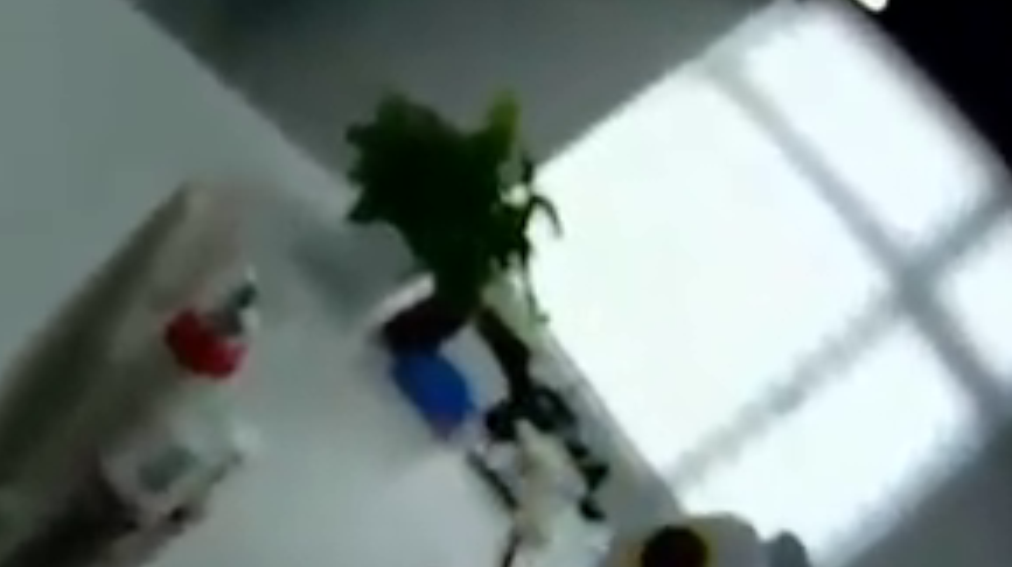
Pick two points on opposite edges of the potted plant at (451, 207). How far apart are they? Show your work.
True size ~ 34.4 cm
Opposite edges: (424, 105), (481, 318)
Apparent size = sqrt((481 - 424)**2 + (318 - 105)**2) = 220 px
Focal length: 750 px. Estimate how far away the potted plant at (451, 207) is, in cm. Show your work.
Depth = focal length * true size / apparent size = 750 * 34.4 / 220 = 117.3 cm
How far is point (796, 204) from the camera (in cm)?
228.9
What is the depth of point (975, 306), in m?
2.061
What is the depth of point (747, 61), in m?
2.402
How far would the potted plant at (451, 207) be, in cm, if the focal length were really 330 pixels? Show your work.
Depth = focal length * true size / apparent size = 330 * 34.4 / 220 = 51.6 cm
